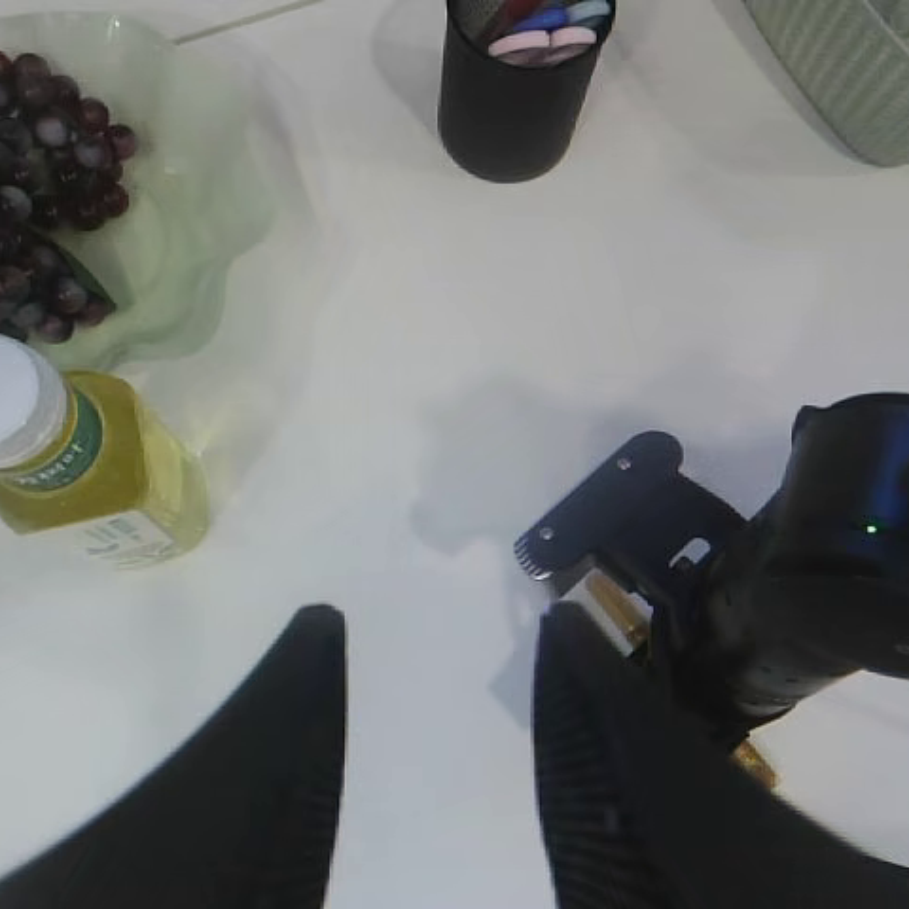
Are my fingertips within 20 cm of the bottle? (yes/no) No.
